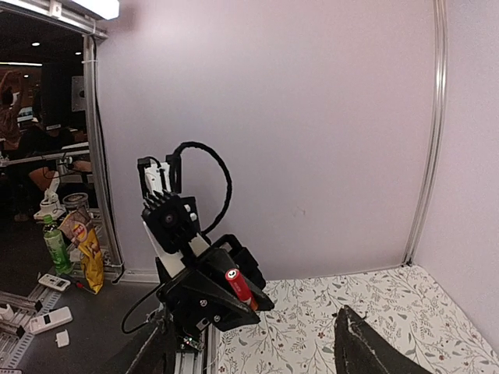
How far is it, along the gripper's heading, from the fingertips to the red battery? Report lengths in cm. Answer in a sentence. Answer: Along where the gripper points, the separation between its tips and the red battery is 7.0 centimetres.
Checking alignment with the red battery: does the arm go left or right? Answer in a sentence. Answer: The lateral correction needed for the red battery is to the left.
